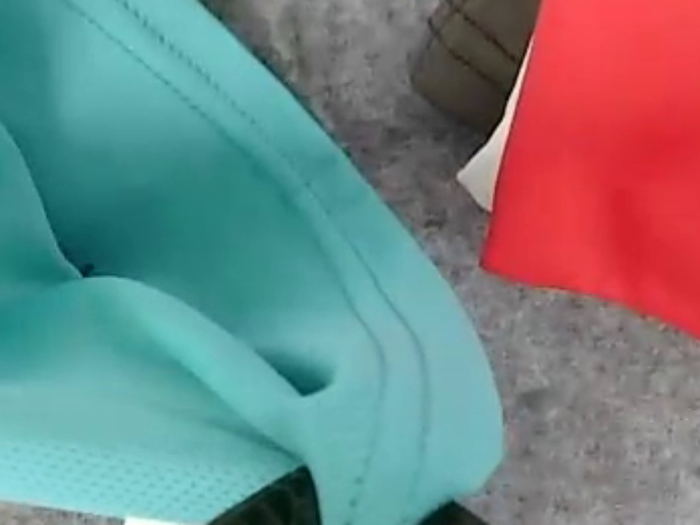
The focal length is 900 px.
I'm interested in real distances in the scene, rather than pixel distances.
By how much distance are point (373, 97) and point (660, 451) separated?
11.1 centimetres

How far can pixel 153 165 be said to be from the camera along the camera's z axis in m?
0.176

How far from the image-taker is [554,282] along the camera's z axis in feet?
0.588

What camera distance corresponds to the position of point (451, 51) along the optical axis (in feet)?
0.596

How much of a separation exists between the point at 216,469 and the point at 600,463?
11.5 centimetres

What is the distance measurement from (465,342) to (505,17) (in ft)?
0.223

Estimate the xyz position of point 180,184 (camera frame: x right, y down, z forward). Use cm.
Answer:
(-3.2, -1.4, 17.5)

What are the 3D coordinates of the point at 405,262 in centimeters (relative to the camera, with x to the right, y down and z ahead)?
(0.9, 0.0, 15.5)

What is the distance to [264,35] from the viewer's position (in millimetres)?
202

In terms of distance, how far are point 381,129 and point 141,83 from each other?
0.181ft

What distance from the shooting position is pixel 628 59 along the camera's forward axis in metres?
0.150

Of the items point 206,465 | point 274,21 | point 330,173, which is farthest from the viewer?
point 274,21

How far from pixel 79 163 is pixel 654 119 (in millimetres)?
106

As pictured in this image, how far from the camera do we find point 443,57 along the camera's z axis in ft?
0.599

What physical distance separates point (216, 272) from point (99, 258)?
2.7 centimetres

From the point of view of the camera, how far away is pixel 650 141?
156 mm

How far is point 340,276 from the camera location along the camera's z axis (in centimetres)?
15.5

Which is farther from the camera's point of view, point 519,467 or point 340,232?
point 519,467

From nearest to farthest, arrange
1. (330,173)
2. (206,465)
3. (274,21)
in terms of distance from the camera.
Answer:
(206,465) < (330,173) < (274,21)

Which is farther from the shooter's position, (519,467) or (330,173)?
(519,467)

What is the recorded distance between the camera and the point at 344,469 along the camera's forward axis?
0.130 m

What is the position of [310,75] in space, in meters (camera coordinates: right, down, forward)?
(-0.008, -0.040, 0.203)

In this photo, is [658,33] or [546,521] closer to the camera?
[658,33]
